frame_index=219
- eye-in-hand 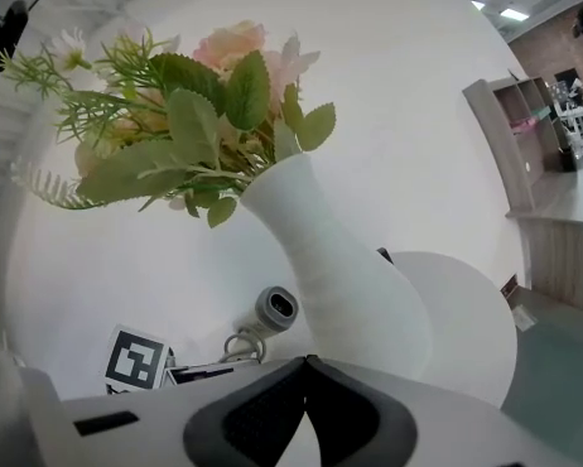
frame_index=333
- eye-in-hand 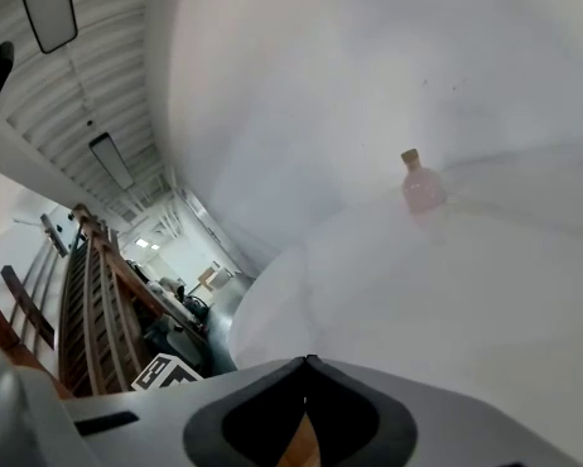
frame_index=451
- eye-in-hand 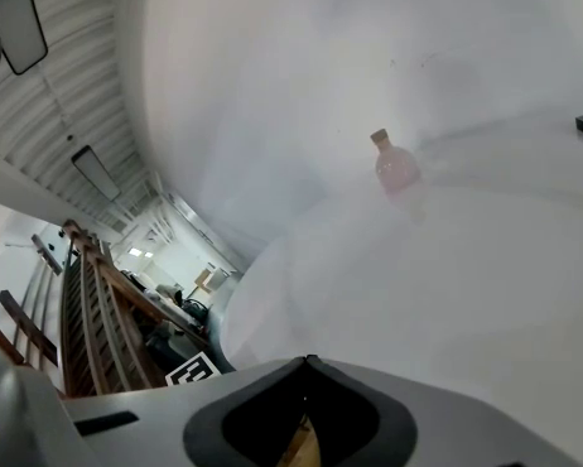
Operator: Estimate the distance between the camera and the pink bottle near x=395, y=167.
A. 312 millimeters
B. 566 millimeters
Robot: A. 312 millimeters
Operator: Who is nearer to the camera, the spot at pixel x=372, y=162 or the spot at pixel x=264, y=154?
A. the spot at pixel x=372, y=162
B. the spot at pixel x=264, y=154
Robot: A. the spot at pixel x=372, y=162
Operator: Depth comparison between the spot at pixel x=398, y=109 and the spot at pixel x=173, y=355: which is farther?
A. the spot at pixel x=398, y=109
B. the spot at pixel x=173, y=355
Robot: B. the spot at pixel x=173, y=355
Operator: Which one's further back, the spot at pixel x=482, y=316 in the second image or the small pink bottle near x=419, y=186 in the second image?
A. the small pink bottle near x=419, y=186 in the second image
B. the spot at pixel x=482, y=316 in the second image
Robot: A. the small pink bottle near x=419, y=186 in the second image
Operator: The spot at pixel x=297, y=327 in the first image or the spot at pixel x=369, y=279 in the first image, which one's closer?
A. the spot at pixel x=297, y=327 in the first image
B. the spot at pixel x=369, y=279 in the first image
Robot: B. the spot at pixel x=369, y=279 in the first image
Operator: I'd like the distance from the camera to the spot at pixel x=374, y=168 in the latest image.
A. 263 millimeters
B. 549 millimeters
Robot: B. 549 millimeters
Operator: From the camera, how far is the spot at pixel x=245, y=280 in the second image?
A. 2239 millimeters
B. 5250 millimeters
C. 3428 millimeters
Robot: C. 3428 millimeters
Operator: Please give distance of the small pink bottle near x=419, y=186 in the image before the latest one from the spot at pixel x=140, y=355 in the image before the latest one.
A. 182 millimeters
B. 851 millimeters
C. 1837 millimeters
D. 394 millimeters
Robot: C. 1837 millimeters
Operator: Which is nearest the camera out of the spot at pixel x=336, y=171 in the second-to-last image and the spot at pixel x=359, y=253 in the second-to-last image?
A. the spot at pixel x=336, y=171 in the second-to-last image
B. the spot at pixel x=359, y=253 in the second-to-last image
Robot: B. the spot at pixel x=359, y=253 in the second-to-last image
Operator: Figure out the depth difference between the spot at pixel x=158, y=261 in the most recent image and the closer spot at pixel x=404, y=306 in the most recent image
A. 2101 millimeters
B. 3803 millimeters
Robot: B. 3803 millimeters
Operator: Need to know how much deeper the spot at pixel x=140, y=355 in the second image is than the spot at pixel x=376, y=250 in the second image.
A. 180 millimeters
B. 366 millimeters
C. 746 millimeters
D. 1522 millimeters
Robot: C. 746 millimeters
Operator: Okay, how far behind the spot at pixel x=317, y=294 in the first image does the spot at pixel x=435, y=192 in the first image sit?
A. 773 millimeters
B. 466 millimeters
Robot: B. 466 millimeters
